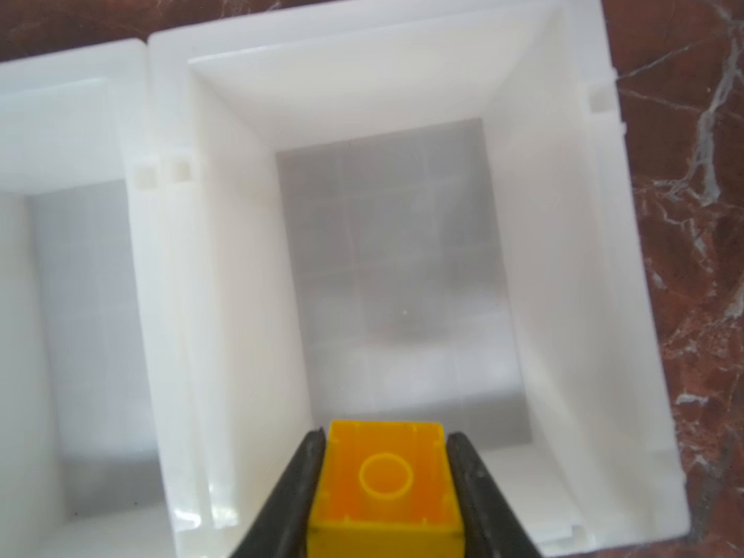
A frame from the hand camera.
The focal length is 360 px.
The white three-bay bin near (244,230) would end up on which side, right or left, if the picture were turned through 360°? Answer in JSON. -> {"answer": "left"}
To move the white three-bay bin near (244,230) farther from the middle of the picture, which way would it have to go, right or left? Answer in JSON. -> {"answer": "left"}
